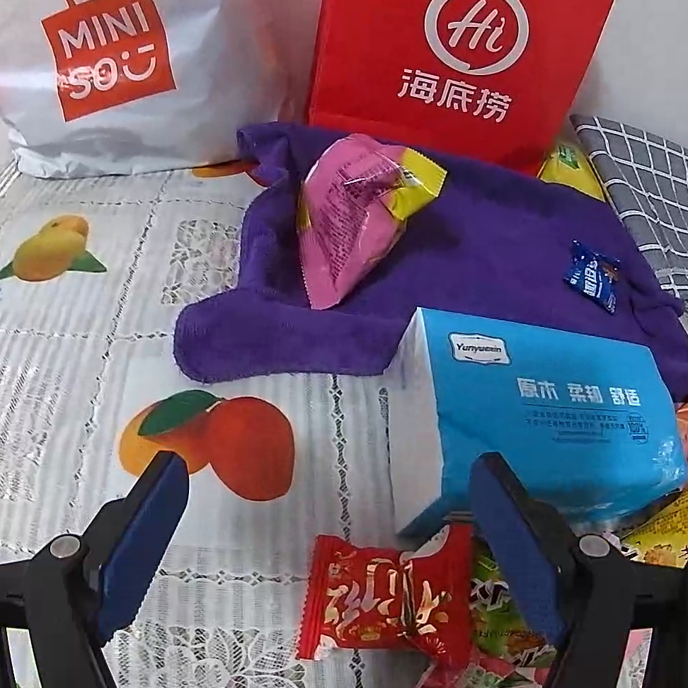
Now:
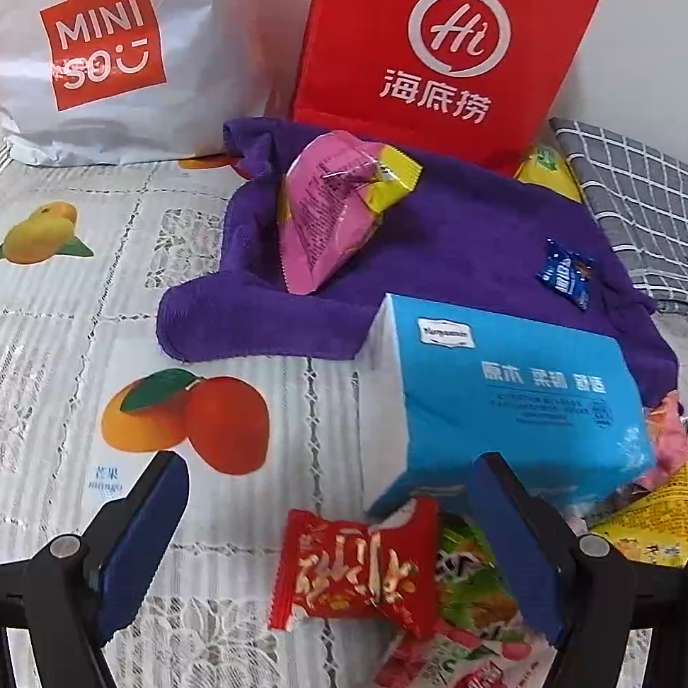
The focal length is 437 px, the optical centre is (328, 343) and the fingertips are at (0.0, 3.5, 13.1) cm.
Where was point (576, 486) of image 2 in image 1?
[611, 503]
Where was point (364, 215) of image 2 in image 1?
[387, 222]
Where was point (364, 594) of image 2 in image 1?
[395, 626]
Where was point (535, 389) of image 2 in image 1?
[571, 405]
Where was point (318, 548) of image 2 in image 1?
[347, 577]
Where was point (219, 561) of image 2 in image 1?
[244, 590]
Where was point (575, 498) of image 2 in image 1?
[609, 514]
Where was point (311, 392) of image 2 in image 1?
[337, 411]
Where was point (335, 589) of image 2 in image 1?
[366, 621]
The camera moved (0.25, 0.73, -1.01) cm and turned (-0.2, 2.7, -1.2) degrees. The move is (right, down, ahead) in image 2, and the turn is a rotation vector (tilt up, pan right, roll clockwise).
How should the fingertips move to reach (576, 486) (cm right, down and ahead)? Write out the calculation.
Same point in image 1: (611, 503)
Lens distortion: too large to triangulate
Depth by eye ≈ 18.6 cm
Right of the camera ≈ 12.6 cm
Down from the camera ≈ 7.2 cm
From the fingertips = (right, down, depth) − fingertips = (12.6, 7.2, 18.6) − (0.0, 3.5, 13.1) = (12.6, 3.7, 5.5) cm
Is that point where the fingertips would close? no
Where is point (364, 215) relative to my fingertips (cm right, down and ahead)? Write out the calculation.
Same point in image 1: (387, 222)
Lens distortion: small
With the camera's turn undone = (387, 222) rotated by (0.2, -2.7, 1.2) degrees = (369, 222)
Shift in y = 222 − 215 = 7 px, too small to triangulate
Depth by eye ≈ 25.5 cm
Right of the camera ≈ 2.2 cm
Down from the camera ≈ -7.7 cm
From the fingertips = (right, down, depth) − fingertips = (2.2, -7.7, 25.5) − (0.0, 3.5, 13.1) = (2.2, -11.2, 12.4) cm
Is that point where the fingertips would close? no
